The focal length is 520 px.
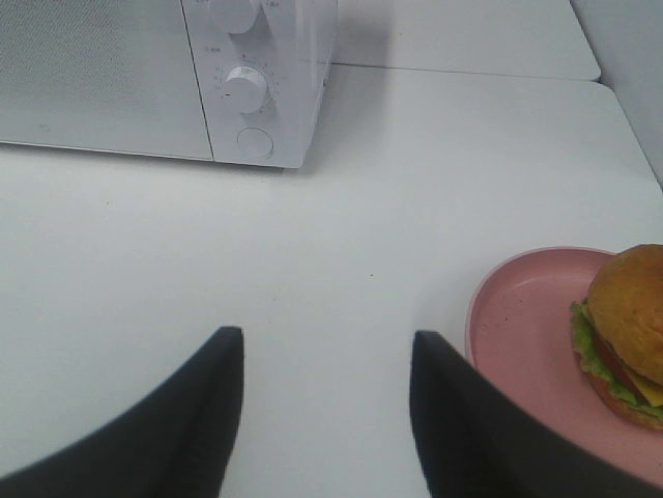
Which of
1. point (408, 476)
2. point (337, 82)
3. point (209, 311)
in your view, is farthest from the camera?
point (337, 82)

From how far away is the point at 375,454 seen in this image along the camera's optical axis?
0.345 meters

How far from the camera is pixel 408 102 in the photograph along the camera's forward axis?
2.038ft

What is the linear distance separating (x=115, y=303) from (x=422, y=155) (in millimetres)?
332

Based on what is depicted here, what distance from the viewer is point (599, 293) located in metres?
0.368

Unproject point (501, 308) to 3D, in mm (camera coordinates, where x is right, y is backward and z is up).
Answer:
(137, -418, -63)

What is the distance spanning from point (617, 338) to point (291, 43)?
1.062ft

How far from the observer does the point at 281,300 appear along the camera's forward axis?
0.429m

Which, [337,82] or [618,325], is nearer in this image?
[618,325]

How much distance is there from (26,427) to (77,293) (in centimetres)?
11.6

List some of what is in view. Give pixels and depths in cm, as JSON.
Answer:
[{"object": "burger", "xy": [629, 333], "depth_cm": 34.1}, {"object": "pink plate", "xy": [518, 322], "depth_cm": 40.9}]

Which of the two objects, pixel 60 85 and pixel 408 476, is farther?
pixel 60 85

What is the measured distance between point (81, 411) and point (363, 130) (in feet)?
1.277

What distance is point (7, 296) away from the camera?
44.0cm

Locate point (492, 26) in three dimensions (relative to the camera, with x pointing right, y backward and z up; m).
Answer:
(0.227, -0.738, 0.287)

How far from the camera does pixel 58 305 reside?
431 millimetres

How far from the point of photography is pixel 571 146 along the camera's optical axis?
0.553m

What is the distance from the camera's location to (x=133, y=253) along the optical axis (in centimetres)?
46.6
